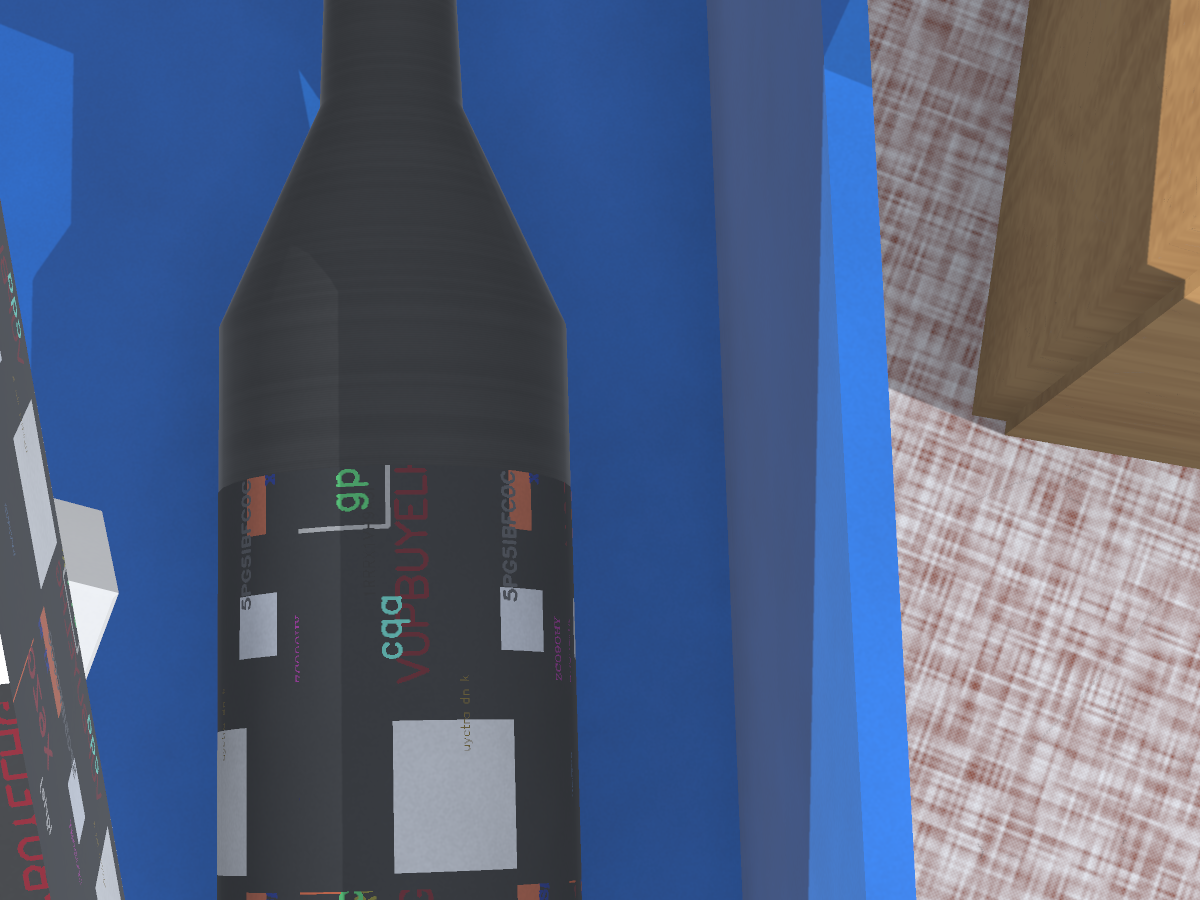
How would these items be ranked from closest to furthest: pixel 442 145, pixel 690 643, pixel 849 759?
pixel 849 759 < pixel 442 145 < pixel 690 643

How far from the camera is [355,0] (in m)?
0.452

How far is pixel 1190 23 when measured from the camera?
1.184 ft

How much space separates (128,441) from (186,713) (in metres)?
0.065

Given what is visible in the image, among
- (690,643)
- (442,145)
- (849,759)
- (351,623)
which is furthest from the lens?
(690,643)

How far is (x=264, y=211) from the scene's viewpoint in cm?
49.6

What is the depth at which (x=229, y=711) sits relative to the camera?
42.0cm

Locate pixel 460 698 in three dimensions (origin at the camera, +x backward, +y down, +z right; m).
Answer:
(-0.405, 0.049, -0.027)

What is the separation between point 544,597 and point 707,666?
7.2cm

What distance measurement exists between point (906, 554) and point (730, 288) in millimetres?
78

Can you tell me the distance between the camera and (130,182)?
0.496m

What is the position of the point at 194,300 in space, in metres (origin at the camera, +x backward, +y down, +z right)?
(-0.491, -0.036, -0.097)

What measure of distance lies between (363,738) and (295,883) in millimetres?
31

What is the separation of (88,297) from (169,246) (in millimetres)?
23

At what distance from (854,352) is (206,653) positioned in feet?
0.691

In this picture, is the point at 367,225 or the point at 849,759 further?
the point at 367,225

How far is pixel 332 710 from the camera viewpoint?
1.320 ft

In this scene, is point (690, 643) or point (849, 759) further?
point (690, 643)

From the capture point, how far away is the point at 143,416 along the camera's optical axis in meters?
0.486

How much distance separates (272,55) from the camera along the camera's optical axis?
0.503 metres

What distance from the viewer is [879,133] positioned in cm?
51.0

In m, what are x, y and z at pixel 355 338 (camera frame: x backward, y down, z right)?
(-0.414, -0.022, -0.049)
